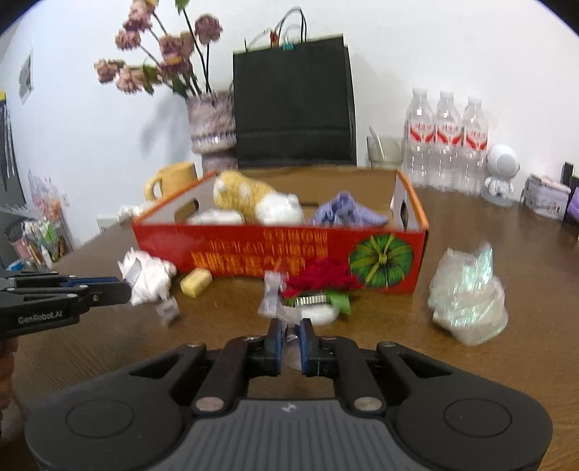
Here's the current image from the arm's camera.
**Question:** Need the farther of the yellow block at pixel (196,282) and the red flower clip at pixel (318,279) from the camera.
**Answer:** the yellow block

**Question:** The crinkled foil bag at pixel (466,297) — depth?
**Answer:** around 17cm

**Question:** Please report the distance between the lens and the spot at (389,284).
**Answer:** around 24cm

**Question:** Between the box at pixel (253,250) and the spot at (300,214), which is nearer the lens?
**Answer:** the box at pixel (253,250)

**Question:** Can you see whether the spot at (132,263) or the spot at (348,319) is farther from the camera?
**Answer:** the spot at (132,263)

**Question:** Estimate the distance from the camera to the spot at (112,288).
**Answer:** around 16cm

